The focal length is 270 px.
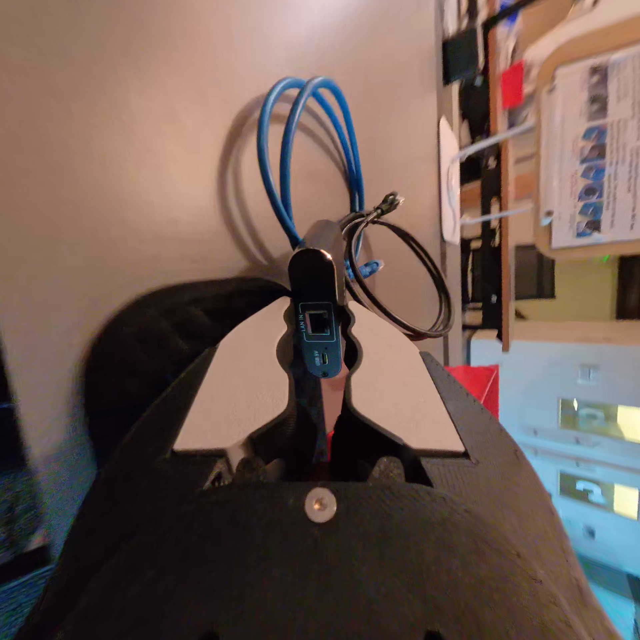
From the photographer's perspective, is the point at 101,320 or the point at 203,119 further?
the point at 203,119

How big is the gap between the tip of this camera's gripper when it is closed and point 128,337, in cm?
8.6

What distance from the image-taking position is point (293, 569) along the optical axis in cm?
4.2

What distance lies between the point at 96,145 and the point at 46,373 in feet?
0.293

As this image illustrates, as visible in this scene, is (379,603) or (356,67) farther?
(356,67)

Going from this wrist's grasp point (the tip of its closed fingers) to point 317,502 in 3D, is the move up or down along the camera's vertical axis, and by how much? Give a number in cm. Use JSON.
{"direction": "down", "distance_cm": 4.4}

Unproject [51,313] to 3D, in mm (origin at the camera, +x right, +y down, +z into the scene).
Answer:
(-97, -2, 97)

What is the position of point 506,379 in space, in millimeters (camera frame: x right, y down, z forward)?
(2899, 925, 4174)

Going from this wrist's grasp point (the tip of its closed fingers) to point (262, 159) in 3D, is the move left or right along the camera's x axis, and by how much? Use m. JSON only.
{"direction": "left", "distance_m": 0.030}

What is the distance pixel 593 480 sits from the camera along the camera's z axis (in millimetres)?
3722

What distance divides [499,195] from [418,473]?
1980 mm

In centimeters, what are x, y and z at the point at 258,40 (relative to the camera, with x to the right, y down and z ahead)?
(-3.9, -17.6, 16.9)

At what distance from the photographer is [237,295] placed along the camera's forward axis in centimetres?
14.0

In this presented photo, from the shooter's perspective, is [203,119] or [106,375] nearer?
[106,375]

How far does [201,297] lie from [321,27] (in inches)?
9.97

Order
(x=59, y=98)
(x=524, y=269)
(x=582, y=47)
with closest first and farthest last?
(x=59, y=98) → (x=582, y=47) → (x=524, y=269)

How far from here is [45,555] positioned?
0.316ft

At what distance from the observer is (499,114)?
4.906 ft

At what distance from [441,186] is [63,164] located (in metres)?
0.553

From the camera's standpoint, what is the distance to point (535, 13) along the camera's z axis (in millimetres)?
1398

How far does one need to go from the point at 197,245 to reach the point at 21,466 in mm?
108

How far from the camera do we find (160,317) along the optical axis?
11.2 cm

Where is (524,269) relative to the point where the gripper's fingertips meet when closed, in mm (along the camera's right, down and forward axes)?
(1607, -387, 1969)

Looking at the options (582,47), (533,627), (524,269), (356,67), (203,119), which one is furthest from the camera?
(524,269)

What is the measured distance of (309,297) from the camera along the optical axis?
0.419 ft

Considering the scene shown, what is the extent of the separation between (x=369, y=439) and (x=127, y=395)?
0.305 feet

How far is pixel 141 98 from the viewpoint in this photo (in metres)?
0.119
